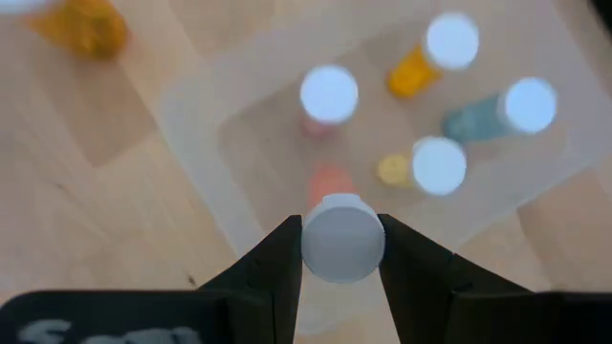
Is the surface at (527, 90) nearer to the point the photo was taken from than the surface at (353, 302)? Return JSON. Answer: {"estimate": true}
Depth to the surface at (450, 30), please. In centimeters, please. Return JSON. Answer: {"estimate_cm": 14.3}
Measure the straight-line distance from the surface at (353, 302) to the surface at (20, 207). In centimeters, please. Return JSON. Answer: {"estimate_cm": 21.3}
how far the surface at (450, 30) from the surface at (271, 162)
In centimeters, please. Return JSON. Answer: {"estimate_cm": 12.1}
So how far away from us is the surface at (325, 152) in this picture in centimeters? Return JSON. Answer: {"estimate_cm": 20.0}
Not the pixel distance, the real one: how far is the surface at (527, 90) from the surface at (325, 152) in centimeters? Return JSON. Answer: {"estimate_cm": 11.0}
